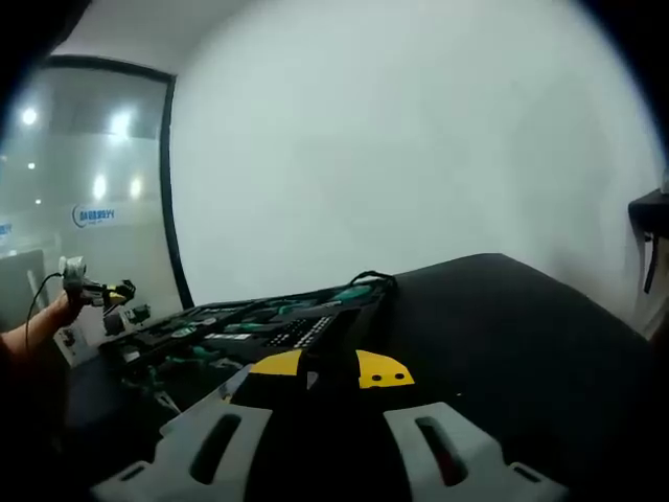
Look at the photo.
Tell which is farther away: the point at x=261, y=182 or the point at x=422, y=265. Use a full sentence.
Answer: Between the point at x=422, y=265 and the point at x=261, y=182, the one that lies farther from the camera is the point at x=261, y=182.
If you stretched a string from the point at x=286, y=67 straight to the point at x=333, y=94, how long would it be? Use millimetres. Use a full sentence.
Answer: The straight-line distance between the point at x=286, y=67 and the point at x=333, y=94 is 261 millimetres.
200 millimetres — is the point at x=333, y=94 closer than that to the camera? True or false?
Answer: false
I'd like the distance from the camera to the point at x=190, y=109. Use millimetres. Use a full sentence.
Answer: The distance from the camera to the point at x=190, y=109 comes out to 801 millimetres.
What distance separates the point at x=267, y=117 from the camera? Use millimetres. Use a full sentence.
Answer: The point at x=267, y=117 has a depth from the camera of 632 millimetres.
Quick one: depth of the point at x=286, y=67? Use millimetres. Use a full sentence.
Answer: From where the picture was taken, the point at x=286, y=67 is about 575 millimetres away.
